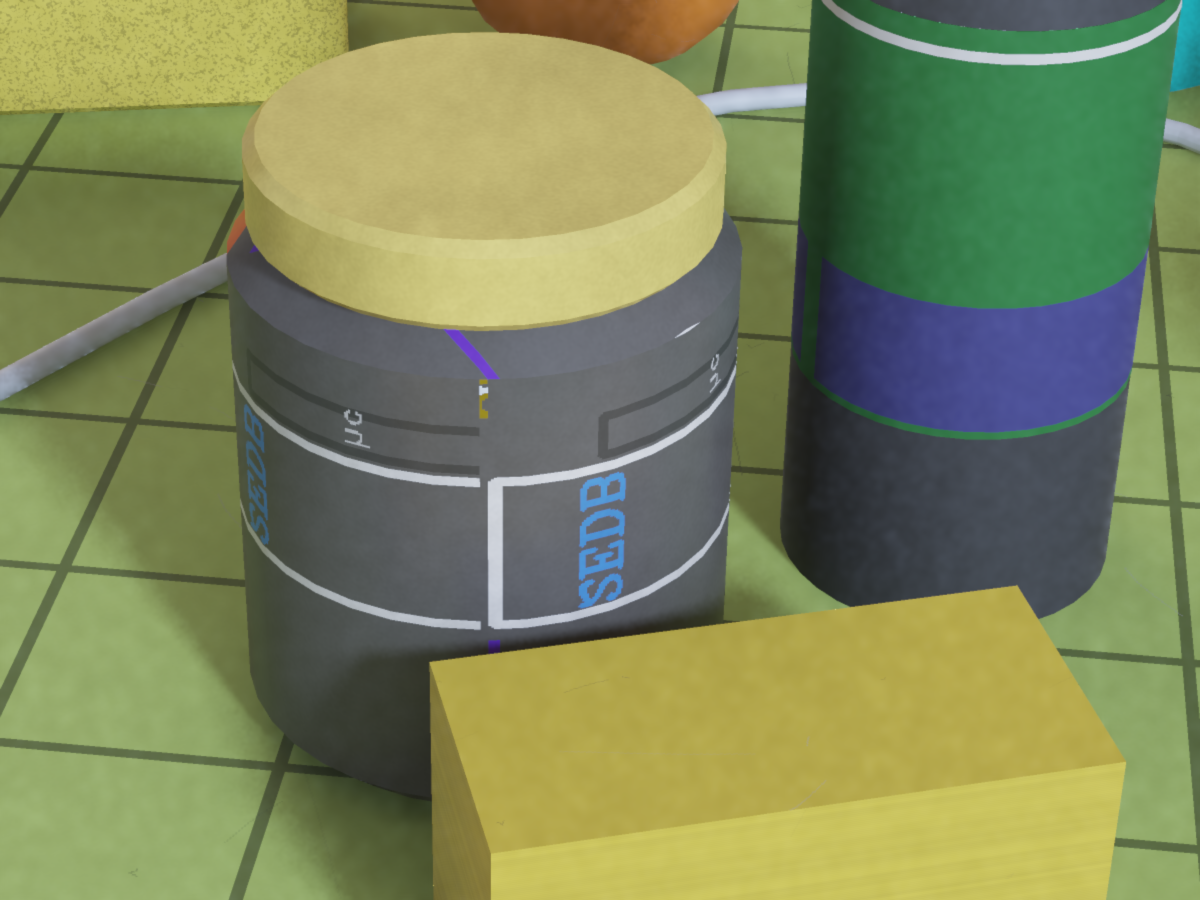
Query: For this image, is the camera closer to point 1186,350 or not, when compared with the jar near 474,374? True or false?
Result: False
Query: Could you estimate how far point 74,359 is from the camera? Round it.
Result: Around 59 centimeters
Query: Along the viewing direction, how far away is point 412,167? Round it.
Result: Around 44 centimeters
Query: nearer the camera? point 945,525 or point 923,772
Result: Point 923,772
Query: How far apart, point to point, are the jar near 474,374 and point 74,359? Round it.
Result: Around 18 centimeters
